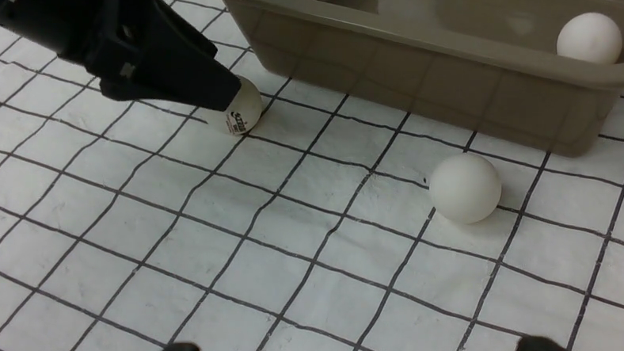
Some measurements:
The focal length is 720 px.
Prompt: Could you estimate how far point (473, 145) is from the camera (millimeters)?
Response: about 456 mm

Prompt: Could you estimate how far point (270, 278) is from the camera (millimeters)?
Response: about 405 mm

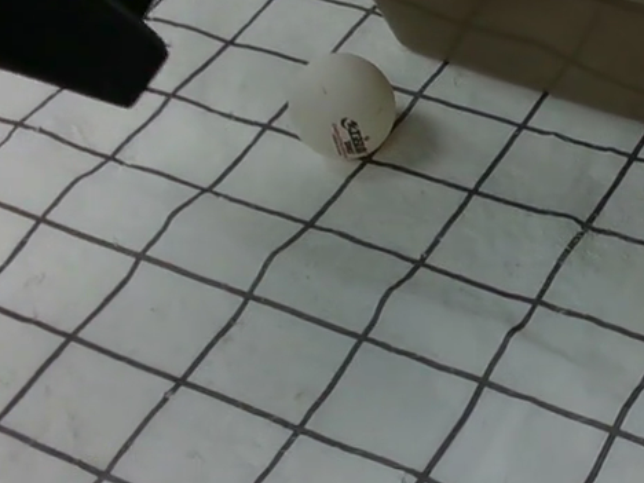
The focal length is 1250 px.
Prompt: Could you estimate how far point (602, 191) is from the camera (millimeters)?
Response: about 452 mm

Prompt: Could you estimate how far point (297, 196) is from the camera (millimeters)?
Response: about 487 mm

